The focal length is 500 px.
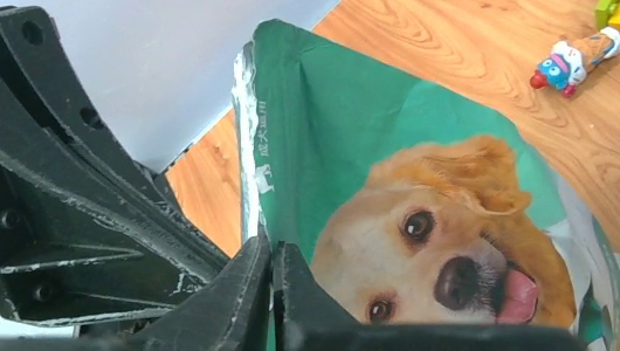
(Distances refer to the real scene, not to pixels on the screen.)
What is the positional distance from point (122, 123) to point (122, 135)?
2.2 cm

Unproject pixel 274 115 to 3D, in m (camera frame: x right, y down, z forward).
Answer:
(-0.010, -0.017, 0.146)

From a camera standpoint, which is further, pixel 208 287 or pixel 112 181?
pixel 112 181

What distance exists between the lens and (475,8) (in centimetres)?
56.8

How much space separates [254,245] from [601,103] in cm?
43.3

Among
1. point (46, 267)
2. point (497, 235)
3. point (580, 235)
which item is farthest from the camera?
point (580, 235)

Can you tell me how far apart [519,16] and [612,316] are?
0.36 metres

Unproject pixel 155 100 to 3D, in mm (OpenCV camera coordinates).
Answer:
(-223, -108, 714)

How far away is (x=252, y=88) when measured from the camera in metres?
0.14

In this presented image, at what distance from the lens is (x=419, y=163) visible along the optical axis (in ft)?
0.63

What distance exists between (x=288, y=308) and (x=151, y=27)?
2.062ft

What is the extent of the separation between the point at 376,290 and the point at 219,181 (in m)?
0.49

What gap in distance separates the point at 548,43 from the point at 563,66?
6.3cm

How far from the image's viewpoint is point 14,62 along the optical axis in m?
0.15

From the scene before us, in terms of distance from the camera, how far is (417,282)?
0.20 m

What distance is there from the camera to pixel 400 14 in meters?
0.62

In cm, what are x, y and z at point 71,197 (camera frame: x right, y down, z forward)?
(-7.0, 0.6, 14.5)

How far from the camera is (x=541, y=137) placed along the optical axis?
472 mm

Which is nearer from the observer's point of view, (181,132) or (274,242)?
(274,242)

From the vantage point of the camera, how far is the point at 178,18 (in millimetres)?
654

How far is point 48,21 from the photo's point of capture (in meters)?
0.17

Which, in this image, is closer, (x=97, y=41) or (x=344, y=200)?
(x=344, y=200)

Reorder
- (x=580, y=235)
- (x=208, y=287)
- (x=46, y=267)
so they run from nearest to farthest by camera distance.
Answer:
(x=208, y=287) < (x=46, y=267) < (x=580, y=235)
